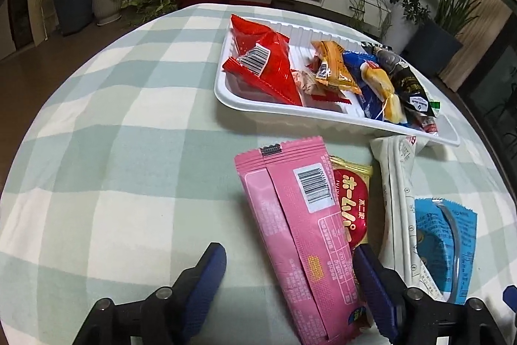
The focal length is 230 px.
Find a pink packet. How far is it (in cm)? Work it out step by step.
Position in the image: (291, 194)
Opposite edges: (271, 260), (344, 233)
Span in the image = √((344 − 271)² + (260 − 233)²) = 78 px
Actual span ≈ 4.3 cm
Depth = focal length × actual span / span in the image = 230 × 4.3 / 78 = 12.7 cm
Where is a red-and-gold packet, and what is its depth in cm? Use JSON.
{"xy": [352, 177], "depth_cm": 16.3}
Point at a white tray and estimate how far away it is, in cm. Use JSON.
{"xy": [338, 114], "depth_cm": 18.9}
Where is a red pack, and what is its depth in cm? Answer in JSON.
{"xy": [262, 63], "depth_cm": 18.4}
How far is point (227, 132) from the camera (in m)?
0.18
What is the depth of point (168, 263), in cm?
12.3
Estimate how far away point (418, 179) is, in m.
0.23
